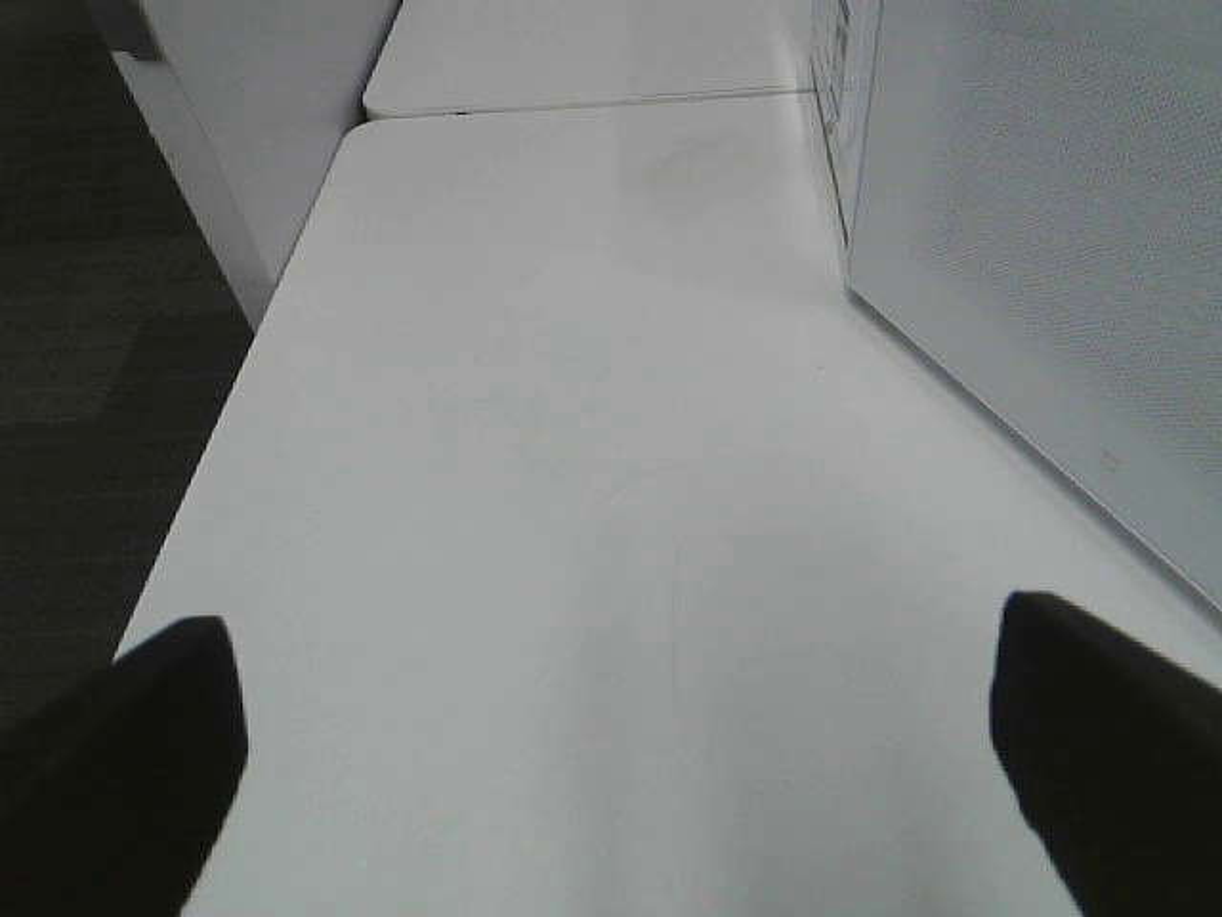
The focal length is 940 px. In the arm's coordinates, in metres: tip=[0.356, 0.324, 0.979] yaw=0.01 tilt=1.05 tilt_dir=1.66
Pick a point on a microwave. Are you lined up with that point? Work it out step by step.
Microwave: pixel (1024, 148)
Spot straight below the gripper: below the image
Offset right in the image ≈ 0.152 m
Offset up in the image ≈ 0.266 m
Image right, in the arm's axes = (cos(yaw), sin(yaw)) = (cos(0.01), sin(0.01)) = (1.000, 0.010)
Image up, in the arm's axes = (-sin(yaw), cos(yaw)) = (-0.010, 1.000)
Move = offset right × image right + offset up × image up = 0.152 × (1.000, 0.010) + 0.266 × (-0.010, 1.000) = (0.149, 0.268) m
Goal = tip + move = (0.356, 0.324) + (0.149, 0.268) = (0.505, 0.592) m
Distance to move = √(0.149² + 0.268²) = 0.307 m
Lined up (within 0.02 m)? 0.307 ≥ 0.02, so no
